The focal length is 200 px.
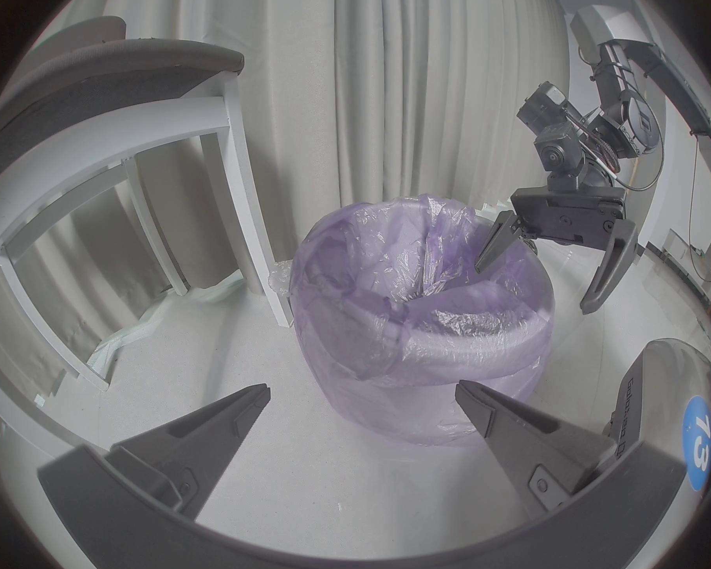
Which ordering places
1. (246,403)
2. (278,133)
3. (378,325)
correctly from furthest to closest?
(278,133) → (378,325) → (246,403)

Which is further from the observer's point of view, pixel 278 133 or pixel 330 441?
pixel 278 133

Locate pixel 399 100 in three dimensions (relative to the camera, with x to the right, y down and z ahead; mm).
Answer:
(100, -416, 357)

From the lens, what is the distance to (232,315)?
0.427 m

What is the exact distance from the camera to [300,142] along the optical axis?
1.188 feet

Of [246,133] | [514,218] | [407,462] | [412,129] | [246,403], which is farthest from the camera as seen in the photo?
[412,129]

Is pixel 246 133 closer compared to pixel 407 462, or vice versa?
pixel 407 462

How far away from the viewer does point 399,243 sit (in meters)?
0.276

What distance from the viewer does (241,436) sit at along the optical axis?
63 mm

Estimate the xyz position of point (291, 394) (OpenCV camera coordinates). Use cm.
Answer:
(-10.5, 17.9, 29.8)

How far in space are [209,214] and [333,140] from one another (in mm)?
319

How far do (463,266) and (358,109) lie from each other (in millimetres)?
421

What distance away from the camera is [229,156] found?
0.646ft

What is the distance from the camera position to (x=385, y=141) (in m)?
0.428

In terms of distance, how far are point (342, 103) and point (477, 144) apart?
585mm

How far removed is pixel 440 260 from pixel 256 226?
26.0cm

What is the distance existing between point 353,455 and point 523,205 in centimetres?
35.7

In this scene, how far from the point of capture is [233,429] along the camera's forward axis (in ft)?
0.195

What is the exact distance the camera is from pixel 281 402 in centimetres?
28.7

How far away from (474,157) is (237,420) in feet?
3.189

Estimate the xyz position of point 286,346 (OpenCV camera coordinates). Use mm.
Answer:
(-131, 117, 366)

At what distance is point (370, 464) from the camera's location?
21.9 centimetres

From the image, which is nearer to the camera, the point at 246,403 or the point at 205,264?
the point at 246,403
